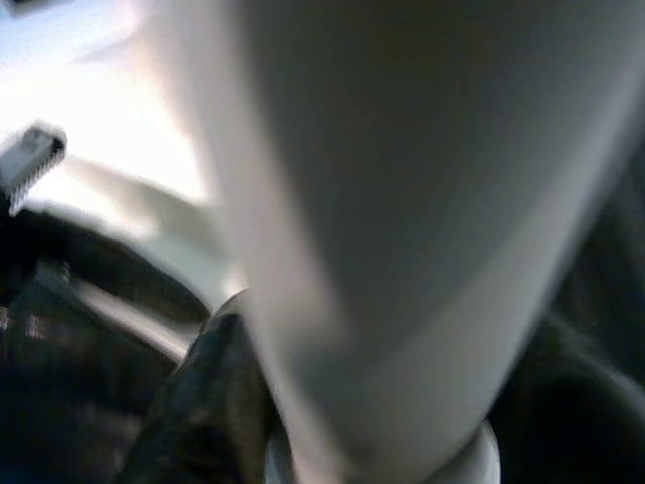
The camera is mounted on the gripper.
the point at <299, 75> distance from lens (centimetres): 9
the point at <474, 304> distance from lens (centimetres): 9
the point at <543, 29> distance from lens (centimetres): 9
the point at <540, 195> distance from lens (centimetres): 11
the point at <400, 93> distance from lens (centimetres): 9
the point at <289, 437> distance from lens (centimetres): 6
the point at <479, 41> camera depth (centimetres): 9
